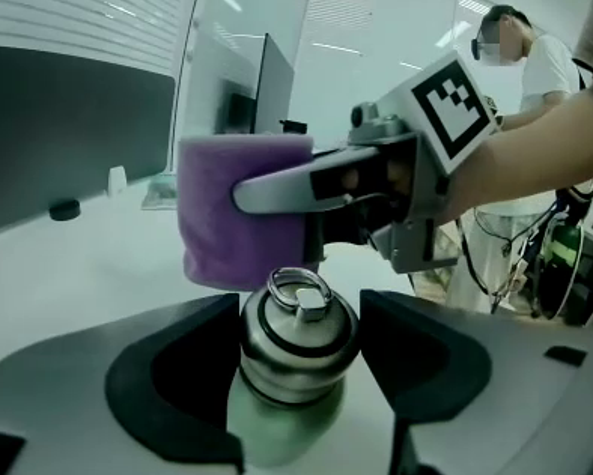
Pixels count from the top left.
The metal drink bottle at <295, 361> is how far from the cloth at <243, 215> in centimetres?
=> 11.1 centimetres
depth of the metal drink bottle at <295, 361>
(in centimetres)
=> 8.1 centimetres
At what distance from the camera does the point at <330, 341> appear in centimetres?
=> 8.6 centimetres
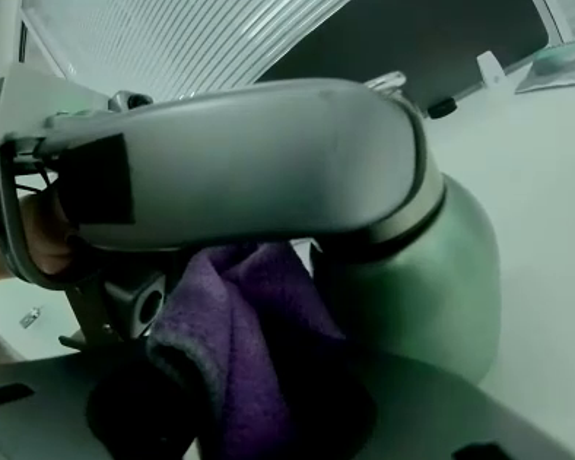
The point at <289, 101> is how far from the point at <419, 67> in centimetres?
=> 46.2 centimetres
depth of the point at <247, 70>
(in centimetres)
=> 44.6 centimetres
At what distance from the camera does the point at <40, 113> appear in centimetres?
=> 5.6 centimetres
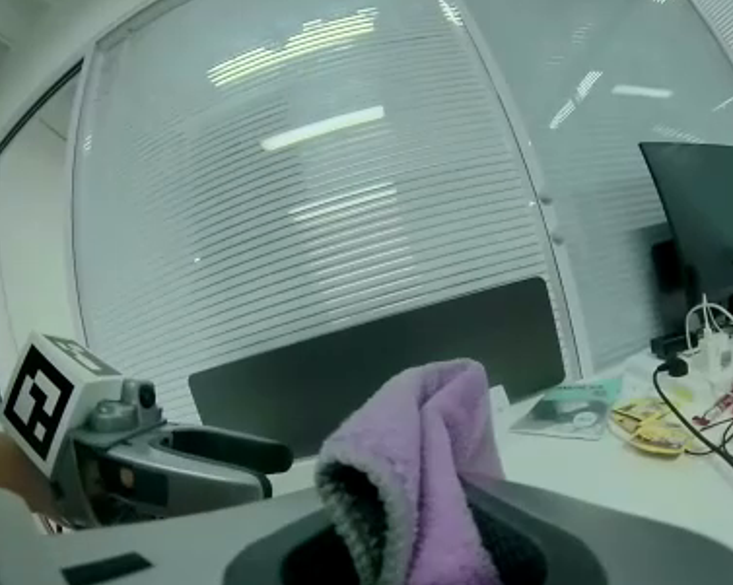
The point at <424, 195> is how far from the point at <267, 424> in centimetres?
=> 60.1 centimetres
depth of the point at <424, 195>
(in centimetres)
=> 63.3 centimetres
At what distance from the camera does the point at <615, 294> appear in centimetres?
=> 54.6 centimetres
